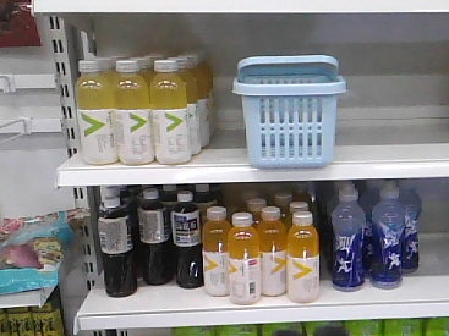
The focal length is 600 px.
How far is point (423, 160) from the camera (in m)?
1.05
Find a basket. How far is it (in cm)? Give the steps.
Position in the image: (289, 93)
Opposite edges: (244, 112), (336, 110)
Size in the image = √((336 − 244)² + (112 − 110)²) = 92 px
True size ≈ 14.5 cm
Distance from the camera = focal length × true size / size in the image = 600 × 14.5 / 92 = 94.6 cm
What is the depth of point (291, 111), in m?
1.05
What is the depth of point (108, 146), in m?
1.04
